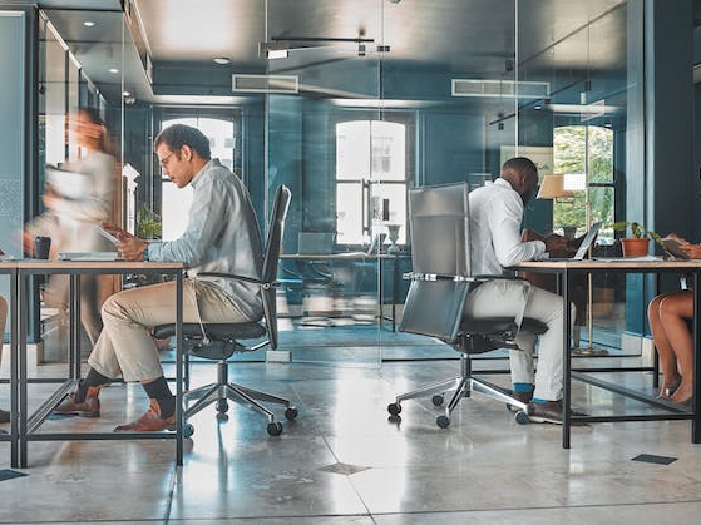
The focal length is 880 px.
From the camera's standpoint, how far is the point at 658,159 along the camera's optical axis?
6.44 meters

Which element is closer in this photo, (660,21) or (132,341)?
(132,341)

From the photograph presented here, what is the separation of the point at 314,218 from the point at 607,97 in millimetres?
2453

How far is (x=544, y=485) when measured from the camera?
9.67 ft

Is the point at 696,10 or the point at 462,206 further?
the point at 696,10

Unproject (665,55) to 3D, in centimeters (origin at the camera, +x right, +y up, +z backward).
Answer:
(229, 151, -646)

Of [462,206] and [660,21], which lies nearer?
[462,206]

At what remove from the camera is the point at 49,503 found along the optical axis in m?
2.67

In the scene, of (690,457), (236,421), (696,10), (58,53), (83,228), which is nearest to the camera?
(690,457)

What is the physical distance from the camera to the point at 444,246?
3991 millimetres

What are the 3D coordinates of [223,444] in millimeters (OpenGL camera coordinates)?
(-515, -739, -3553)

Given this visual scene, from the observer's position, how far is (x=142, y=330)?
3.55 meters

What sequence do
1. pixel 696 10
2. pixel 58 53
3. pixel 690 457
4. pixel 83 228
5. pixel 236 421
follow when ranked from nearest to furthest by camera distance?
pixel 690 457 < pixel 236 421 < pixel 83 228 < pixel 58 53 < pixel 696 10

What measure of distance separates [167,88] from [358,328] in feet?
8.24

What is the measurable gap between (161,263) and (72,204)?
2.53 m

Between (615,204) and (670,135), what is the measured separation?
65 cm

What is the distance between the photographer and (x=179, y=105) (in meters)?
7.01

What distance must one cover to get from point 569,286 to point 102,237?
2707 millimetres

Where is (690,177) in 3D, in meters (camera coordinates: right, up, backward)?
(2.48, 0.62, -6.47)

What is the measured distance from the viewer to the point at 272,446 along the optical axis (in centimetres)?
352

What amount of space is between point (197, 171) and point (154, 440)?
45.1 inches

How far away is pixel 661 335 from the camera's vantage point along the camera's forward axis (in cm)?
474

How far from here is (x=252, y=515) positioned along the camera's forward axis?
2.56m
